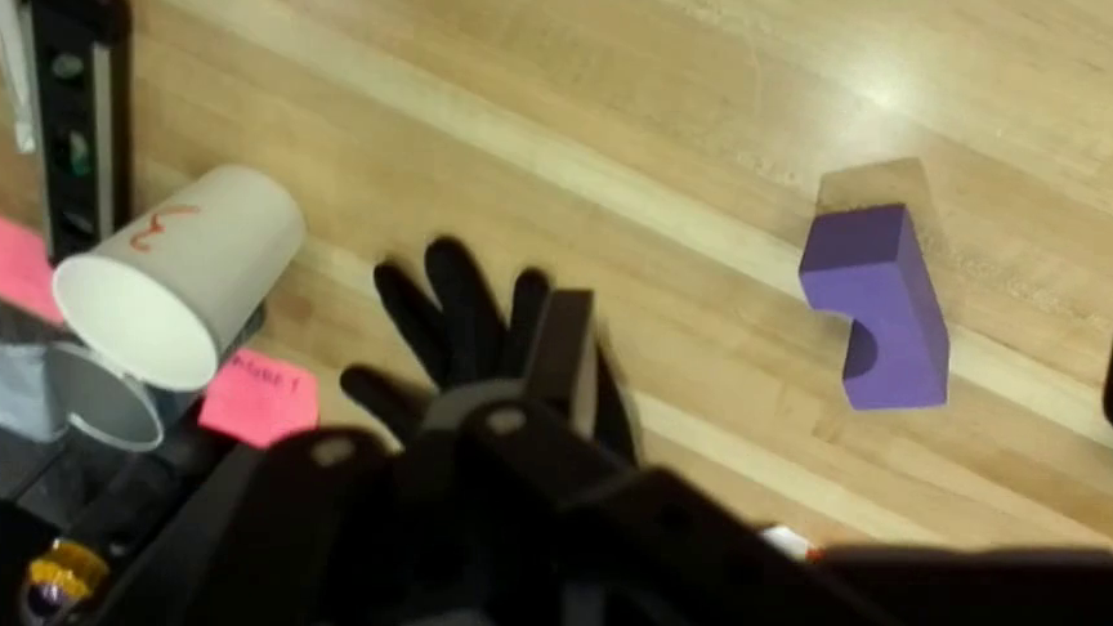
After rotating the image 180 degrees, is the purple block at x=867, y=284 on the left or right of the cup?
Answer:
left
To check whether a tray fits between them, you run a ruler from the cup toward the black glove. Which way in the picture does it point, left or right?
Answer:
right
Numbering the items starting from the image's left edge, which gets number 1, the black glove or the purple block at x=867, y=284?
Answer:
the black glove
